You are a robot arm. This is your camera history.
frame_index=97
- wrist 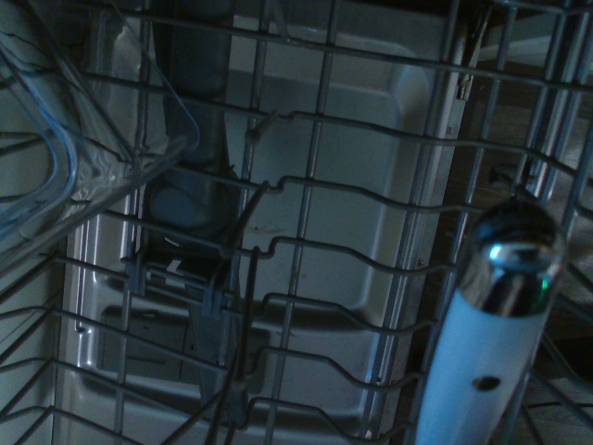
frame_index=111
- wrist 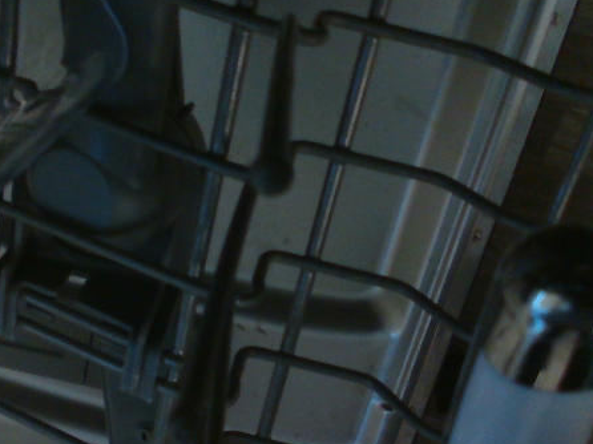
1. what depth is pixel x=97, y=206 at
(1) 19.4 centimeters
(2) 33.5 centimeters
1
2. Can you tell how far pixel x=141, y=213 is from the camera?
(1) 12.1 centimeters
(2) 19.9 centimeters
2
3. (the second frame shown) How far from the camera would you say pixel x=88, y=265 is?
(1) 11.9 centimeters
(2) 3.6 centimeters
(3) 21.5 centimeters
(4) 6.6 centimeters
3
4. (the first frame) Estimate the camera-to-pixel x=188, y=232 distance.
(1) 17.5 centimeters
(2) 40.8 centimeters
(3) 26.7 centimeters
3
